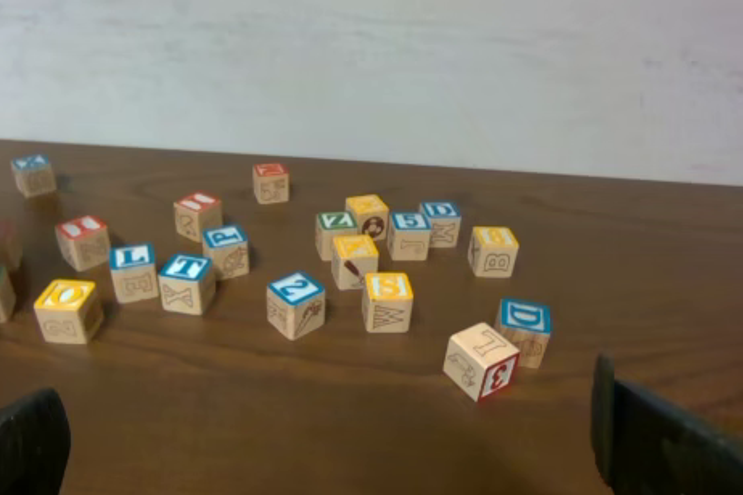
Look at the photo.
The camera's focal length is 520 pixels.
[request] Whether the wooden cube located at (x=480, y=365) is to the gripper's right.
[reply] yes
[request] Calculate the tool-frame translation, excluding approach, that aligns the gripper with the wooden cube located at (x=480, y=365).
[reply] right by 3.4 inches and down by 4.6 inches
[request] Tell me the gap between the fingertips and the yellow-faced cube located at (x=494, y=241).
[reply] about 13.4 inches
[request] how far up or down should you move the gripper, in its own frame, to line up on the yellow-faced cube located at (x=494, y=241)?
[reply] down by 3.8 inches
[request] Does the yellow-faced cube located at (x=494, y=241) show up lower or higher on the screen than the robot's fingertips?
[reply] higher
